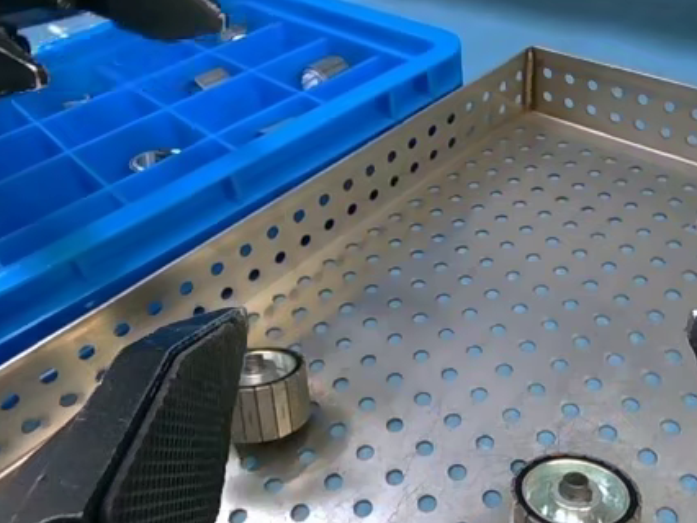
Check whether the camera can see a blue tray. yes
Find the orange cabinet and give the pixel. I can't see the orange cabinet here.
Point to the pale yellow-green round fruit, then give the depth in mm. No pale yellow-green round fruit in view, so I can't say.
